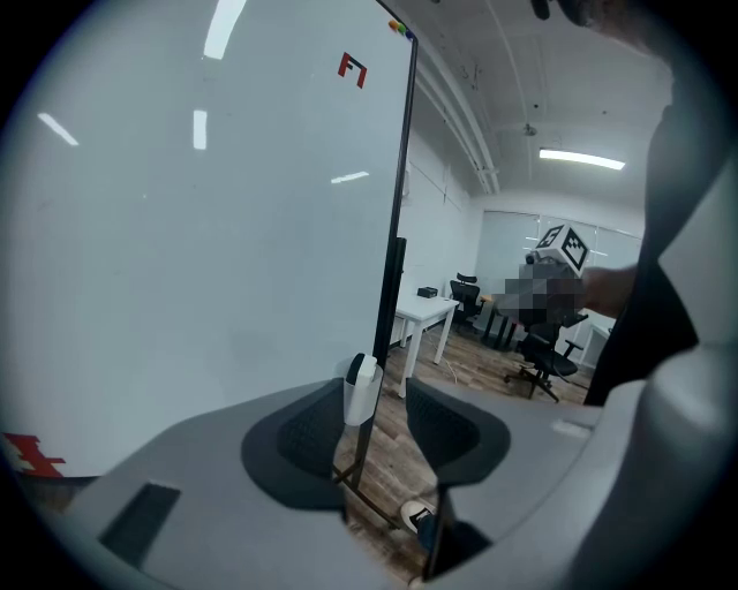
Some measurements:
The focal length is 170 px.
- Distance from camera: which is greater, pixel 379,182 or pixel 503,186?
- Pixel 503,186
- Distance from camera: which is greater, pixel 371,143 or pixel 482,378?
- Pixel 482,378
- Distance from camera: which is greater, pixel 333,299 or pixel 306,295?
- Pixel 333,299
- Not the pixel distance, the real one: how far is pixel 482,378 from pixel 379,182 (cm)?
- Roughly 218.4 cm
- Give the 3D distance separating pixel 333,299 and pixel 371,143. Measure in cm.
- Roughly 24.4 cm
